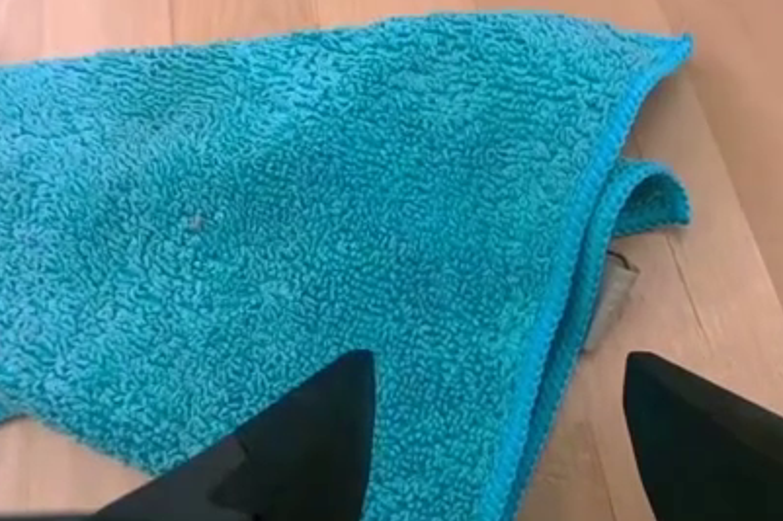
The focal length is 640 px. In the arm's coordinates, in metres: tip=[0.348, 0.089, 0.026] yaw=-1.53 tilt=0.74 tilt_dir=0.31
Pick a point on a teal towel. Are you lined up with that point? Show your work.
Teal towel: at (145, 223)
Where the gripper would land if lowered straight down: (532, 400)
Offset right in the picture ~ -0.097 m
Offset up in the picture ~ 0.047 m
Picture right, in the arm's axes = (cos(yaw), sin(yaw)) = (cos(-1.53), sin(-1.53)) = (0.041, -0.999)
Picture up, in the arm's axes = (-sin(yaw), cos(yaw)) = (0.999, 0.041)
Move = offset right * picture right + offset up * picture up = -0.097 * (0.041, -0.999) + 0.047 * (0.999, 0.041) = (0.043, 0.099) m
New position = tip + move = (0.348, 0.089) + (0.043, 0.099) = (0.391, 0.188) m
Distance to move = sqrt(0.043**2 + 0.099**2) = 0.108 m
Lined up (within 0.02 m)? 0.108 >= 0.02, so no
